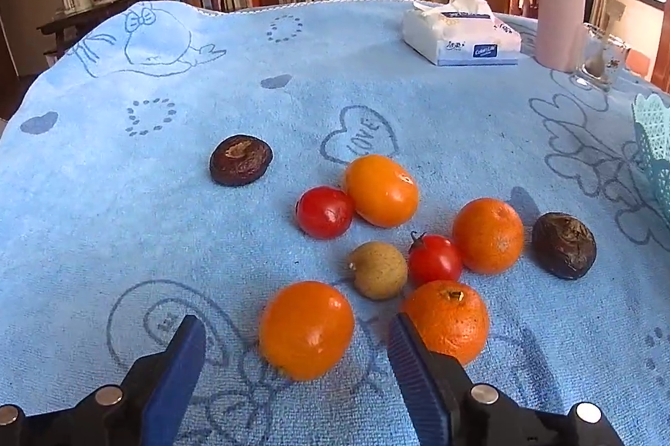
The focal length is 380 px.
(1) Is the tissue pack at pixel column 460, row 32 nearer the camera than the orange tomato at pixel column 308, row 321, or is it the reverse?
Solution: The orange tomato
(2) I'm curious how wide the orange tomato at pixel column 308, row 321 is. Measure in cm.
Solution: 3.5 centimeters
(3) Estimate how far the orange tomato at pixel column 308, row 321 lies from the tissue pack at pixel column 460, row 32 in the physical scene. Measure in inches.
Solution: 14.6 inches
